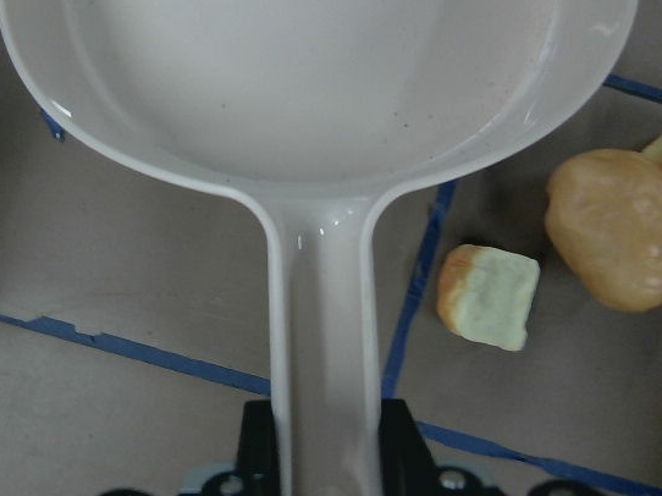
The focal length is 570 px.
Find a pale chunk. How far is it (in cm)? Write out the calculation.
Location: (486, 297)
Edge pixels: (475, 341), (494, 248)
Size in the image = √((494 − 475)² + (341 − 248)²) = 95 px
Actual size ≈ 6.0 cm
Distance from the camera = focal length × actual size ÷ size in the image = 570 × 6.0 ÷ 95 = 36.0 cm
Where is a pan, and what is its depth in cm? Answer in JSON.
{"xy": [316, 47], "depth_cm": 22.4}
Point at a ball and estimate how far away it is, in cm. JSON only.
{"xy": [611, 231], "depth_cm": 32.6}
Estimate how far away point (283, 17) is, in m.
0.225
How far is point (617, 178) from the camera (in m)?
0.323
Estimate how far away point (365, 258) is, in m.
0.159
